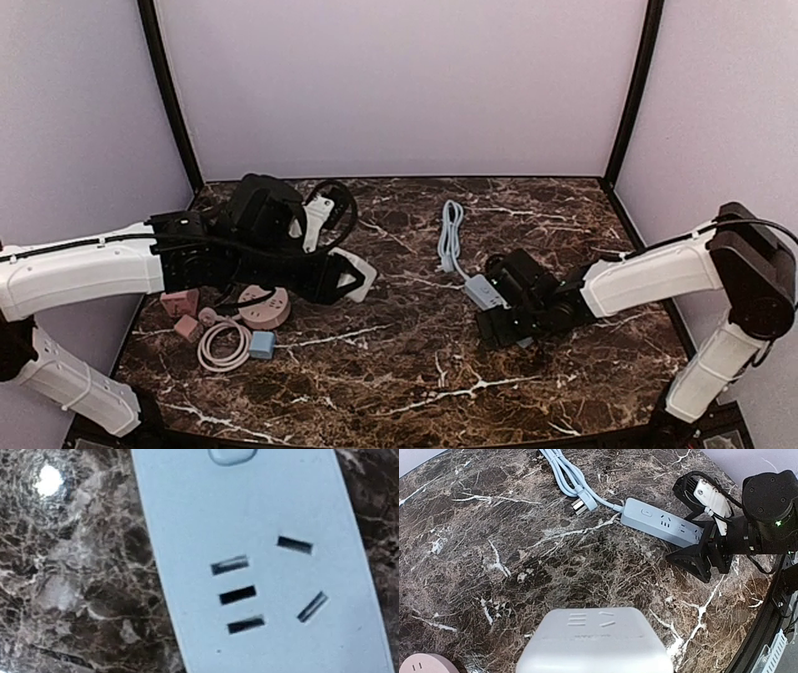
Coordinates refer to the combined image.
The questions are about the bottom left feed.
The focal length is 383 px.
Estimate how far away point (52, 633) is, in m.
0.099
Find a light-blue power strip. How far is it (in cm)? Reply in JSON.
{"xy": [259, 535], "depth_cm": 7.9}
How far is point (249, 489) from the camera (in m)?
0.080
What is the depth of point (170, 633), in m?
0.102
